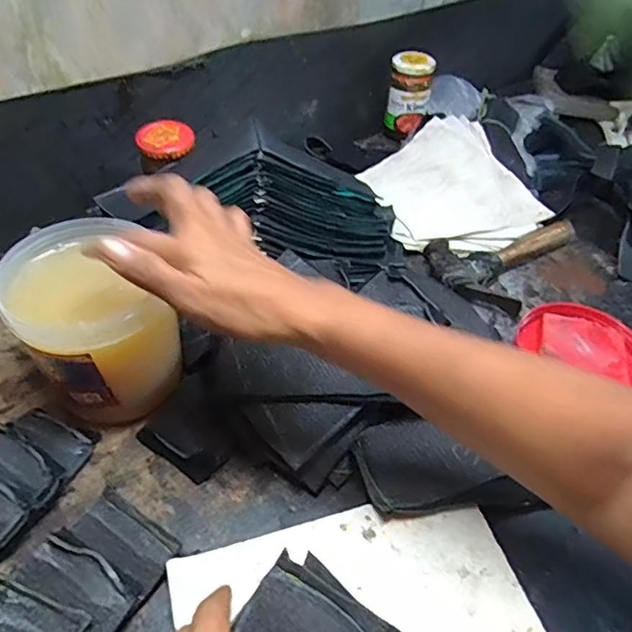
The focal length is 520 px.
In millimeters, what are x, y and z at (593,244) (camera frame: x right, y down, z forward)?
(345, -89, 647)

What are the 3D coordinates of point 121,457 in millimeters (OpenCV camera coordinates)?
(-158, 115, 422)

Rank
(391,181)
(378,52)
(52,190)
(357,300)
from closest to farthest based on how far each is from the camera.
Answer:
(357,300) < (52,190) < (391,181) < (378,52)

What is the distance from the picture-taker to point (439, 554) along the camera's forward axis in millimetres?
357

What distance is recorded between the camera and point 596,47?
93.3 centimetres

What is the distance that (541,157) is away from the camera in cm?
75.5

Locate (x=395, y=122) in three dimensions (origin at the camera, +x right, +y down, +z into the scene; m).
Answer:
(0.117, -0.285, 0.768)

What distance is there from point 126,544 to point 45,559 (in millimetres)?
51

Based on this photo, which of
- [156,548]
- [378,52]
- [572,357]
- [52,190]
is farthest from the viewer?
[378,52]

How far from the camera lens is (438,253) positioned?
0.570 metres

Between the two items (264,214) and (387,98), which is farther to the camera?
(387,98)

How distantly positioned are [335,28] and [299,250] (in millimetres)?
346

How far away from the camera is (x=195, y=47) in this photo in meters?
0.592

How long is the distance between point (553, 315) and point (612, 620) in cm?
26.8

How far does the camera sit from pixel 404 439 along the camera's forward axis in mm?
418

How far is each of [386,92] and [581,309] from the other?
44.9 centimetres

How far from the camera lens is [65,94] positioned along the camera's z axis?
53.8 cm

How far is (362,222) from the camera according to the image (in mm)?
545

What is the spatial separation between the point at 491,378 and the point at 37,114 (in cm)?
51.7

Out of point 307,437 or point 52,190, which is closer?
point 307,437

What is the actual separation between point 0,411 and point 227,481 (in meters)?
0.208

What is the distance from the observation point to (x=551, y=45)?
86.3 centimetres

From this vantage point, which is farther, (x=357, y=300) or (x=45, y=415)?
(x=45, y=415)
